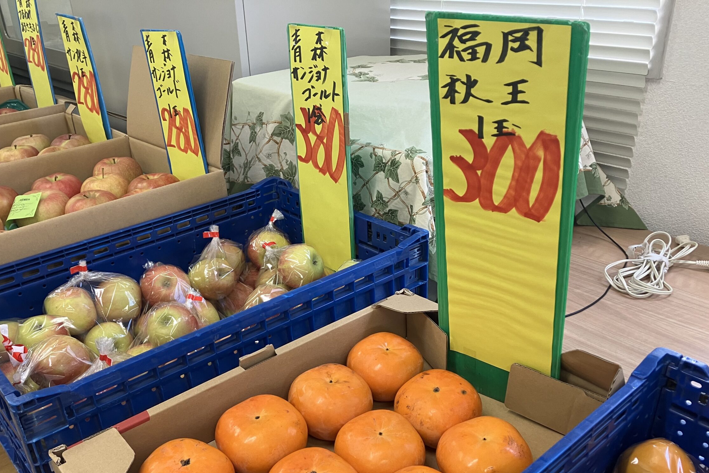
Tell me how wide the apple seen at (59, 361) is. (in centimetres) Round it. 8 centimeters
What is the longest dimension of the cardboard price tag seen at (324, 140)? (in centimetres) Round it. 31 centimeters
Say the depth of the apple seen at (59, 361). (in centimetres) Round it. 101 centimeters
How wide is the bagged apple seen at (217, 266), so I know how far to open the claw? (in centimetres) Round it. 7 centimeters
